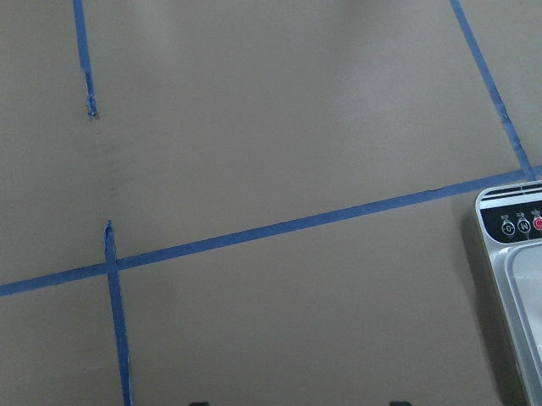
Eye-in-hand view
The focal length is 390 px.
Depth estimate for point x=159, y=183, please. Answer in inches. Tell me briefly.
Close to 14.6 in.
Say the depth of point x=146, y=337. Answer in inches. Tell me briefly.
Somewhere near 13.3 in.
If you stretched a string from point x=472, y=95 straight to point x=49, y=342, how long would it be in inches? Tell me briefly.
18.1 in
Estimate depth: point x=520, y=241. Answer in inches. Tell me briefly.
Roughly 13.4 in from the viewpoint.
